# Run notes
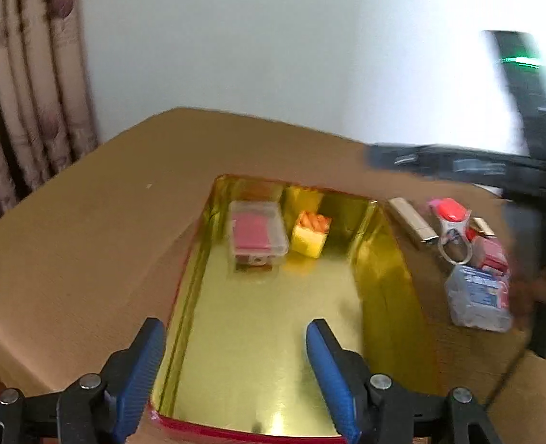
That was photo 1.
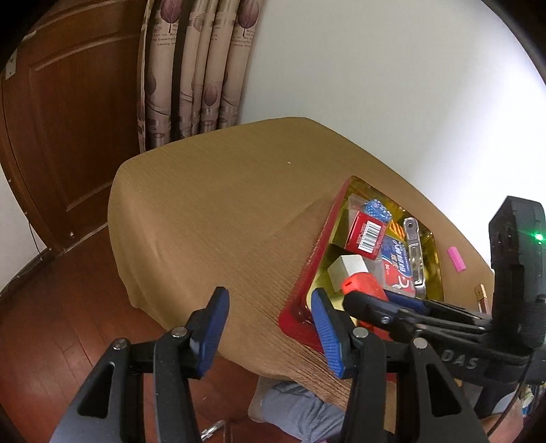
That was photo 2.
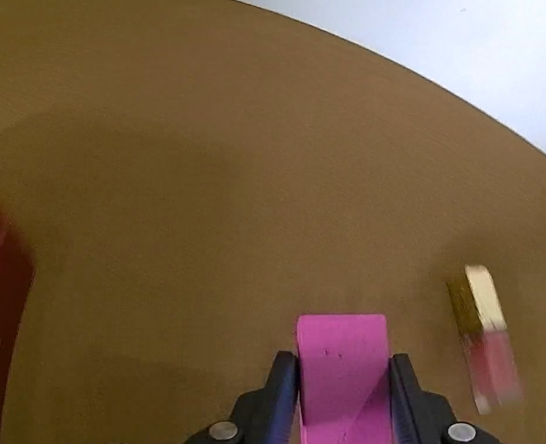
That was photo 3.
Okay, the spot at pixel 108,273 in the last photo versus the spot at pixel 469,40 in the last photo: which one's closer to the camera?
The spot at pixel 108,273 in the last photo.
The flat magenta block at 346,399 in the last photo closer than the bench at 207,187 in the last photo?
Yes.
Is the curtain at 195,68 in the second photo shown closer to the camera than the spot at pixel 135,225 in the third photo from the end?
No.
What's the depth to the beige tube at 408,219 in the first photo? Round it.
36 centimeters.
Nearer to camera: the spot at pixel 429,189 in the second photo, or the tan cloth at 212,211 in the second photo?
The tan cloth at 212,211 in the second photo.
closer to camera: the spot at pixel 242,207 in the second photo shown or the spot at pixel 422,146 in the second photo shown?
The spot at pixel 242,207 in the second photo shown.
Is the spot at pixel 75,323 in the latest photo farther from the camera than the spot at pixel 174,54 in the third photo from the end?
No.
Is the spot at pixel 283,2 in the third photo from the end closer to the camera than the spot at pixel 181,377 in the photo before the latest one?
No.
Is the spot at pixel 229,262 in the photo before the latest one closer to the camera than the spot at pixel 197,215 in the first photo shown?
Yes.
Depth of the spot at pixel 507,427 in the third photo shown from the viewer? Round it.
17 centimeters.
